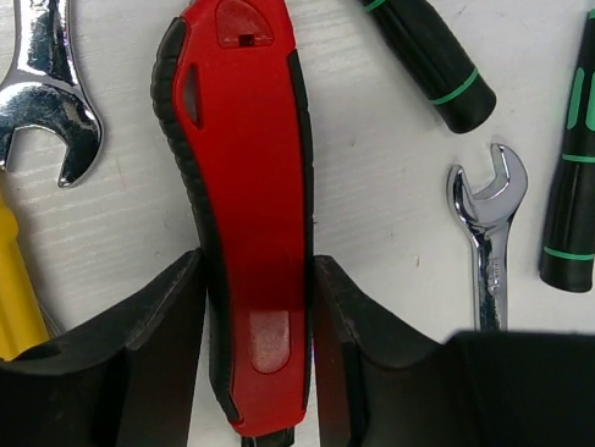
Measure how far the table at (x=376, y=191) and the wrench at (x=486, y=241) are from each other. 1.9 in
Distance of the wrench at (x=486, y=241) from the lens? 6.9 in
At what distance from the camera does the table at (x=376, y=191) appear? 6.2 in
From the camera, how far is the spot at pixel (x=442, y=93)? 5.5 in
